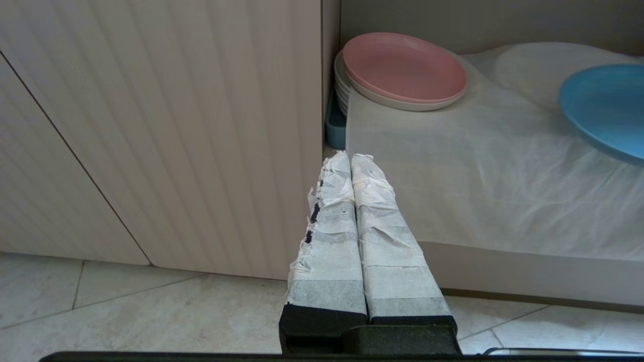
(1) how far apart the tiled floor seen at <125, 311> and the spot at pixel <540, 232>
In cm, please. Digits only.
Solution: 87.5
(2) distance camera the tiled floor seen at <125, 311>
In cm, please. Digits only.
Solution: 75.8
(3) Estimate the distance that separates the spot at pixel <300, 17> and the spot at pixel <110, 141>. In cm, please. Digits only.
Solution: 35.1
